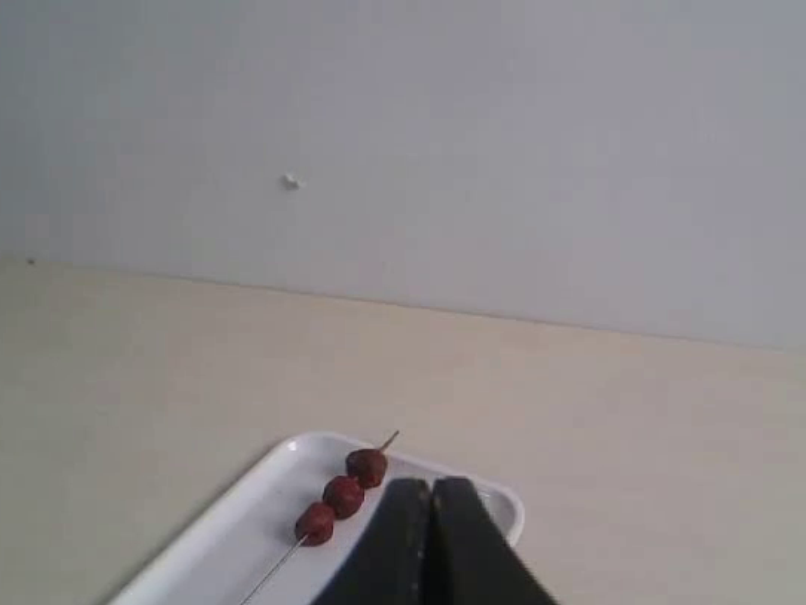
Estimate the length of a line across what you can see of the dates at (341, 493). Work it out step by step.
Real size ≈ 2.6 cm
Edge pixels: (331, 480), (356, 511)
Size in the image = √((356 − 331)² + (511 − 480)²) = 40 px
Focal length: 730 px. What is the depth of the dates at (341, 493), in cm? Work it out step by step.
Distance from the camera = focal length × real size ÷ size in the image = 730 × 2.6 ÷ 40 = 47.5 cm
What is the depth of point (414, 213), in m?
0.663
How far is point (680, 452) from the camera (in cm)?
51.2
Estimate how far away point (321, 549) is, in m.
0.464
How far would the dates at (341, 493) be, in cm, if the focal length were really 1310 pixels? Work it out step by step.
Distance from the camera = focal length × real size ÷ size in the image = 1310 × 2.6 ÷ 40 = 85.2 cm
